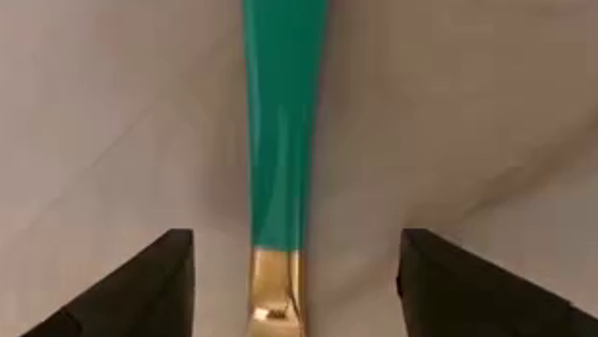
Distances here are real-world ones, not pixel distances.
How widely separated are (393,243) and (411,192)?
0.010m

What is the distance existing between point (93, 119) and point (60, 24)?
0.016 m

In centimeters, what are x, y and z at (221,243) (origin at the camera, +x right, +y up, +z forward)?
(-1.4, -1.3, 11.2)

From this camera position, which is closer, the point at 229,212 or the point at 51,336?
the point at 51,336

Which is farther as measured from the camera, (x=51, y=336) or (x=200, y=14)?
(x=200, y=14)

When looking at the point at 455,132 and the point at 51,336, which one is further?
the point at 455,132

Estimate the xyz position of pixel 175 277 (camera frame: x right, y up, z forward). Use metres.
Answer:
(-0.017, -0.015, 0.084)

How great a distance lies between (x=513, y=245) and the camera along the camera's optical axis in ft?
0.350

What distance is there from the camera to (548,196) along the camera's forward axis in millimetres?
102

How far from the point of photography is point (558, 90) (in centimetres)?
9.3

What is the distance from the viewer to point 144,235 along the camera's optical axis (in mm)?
112

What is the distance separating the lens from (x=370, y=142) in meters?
0.100

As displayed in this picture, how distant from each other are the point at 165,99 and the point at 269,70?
0.019 meters

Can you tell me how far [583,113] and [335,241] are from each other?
4.3 cm

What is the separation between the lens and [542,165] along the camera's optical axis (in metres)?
0.099

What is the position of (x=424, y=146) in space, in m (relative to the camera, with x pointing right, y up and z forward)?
(0.019, 0.004, 0.099)

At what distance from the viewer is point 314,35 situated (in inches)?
3.52

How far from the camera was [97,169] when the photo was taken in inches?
4.18

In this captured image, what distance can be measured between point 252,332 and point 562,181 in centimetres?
6.0

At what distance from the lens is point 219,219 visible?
0.109m
